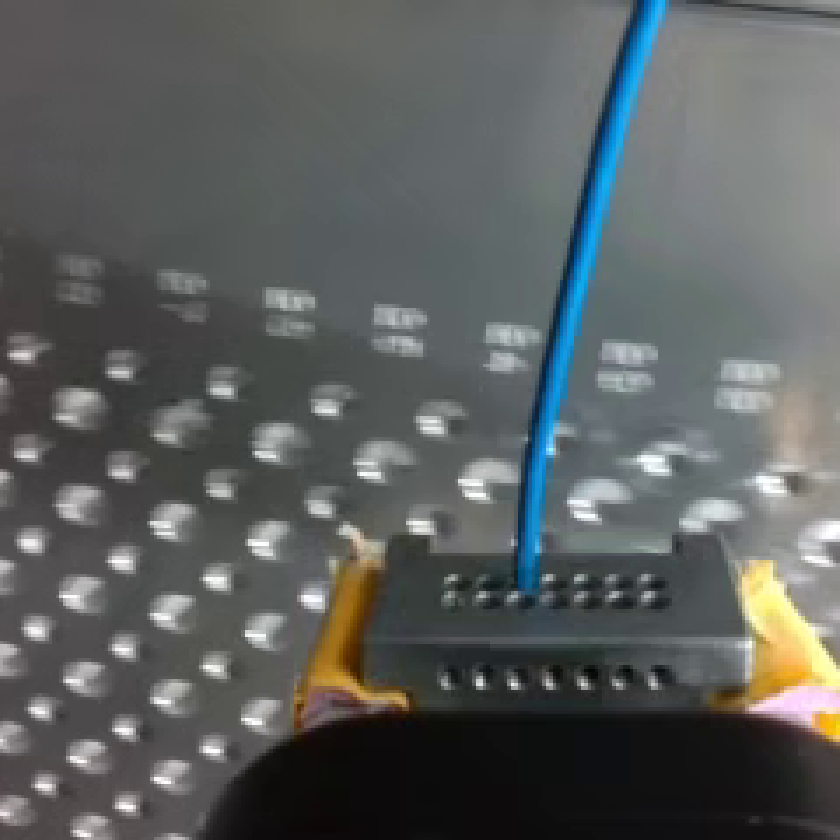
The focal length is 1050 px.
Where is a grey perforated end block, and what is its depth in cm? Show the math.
Position in the image: (628, 635)
Endpoints: (372, 626), (743, 621)
Apparent span = sqrt((743 - 372)**2 + (626 - 621)**2) = 371 px
Physical span ~ 3.9 cm
Depth = focal length * physical span / apparent span = 1050 * 3.9 / 371 = 11.0 cm
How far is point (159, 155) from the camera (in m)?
0.18
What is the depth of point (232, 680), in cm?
21.4
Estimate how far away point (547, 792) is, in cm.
7.4
